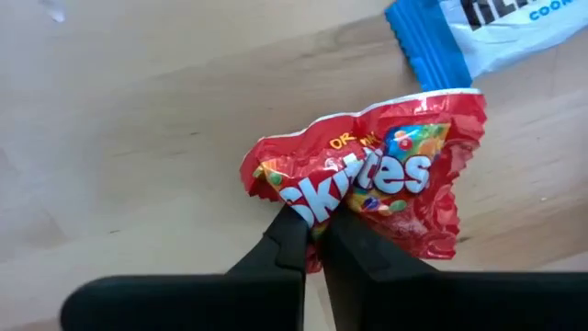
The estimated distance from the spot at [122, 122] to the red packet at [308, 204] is 6.0 centimeters.
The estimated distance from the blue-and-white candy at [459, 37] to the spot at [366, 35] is 2.5 centimeters.
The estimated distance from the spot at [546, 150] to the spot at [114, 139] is 15.4 centimeters.
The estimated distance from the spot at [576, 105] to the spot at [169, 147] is 14.4 centimeters.
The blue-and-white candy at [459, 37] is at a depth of 8.1 centimeters.
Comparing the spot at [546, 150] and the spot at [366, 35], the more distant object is the spot at [546, 150].
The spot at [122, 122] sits 8.9 centimeters from the camera.
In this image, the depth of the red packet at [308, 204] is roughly 8.5 centimeters.
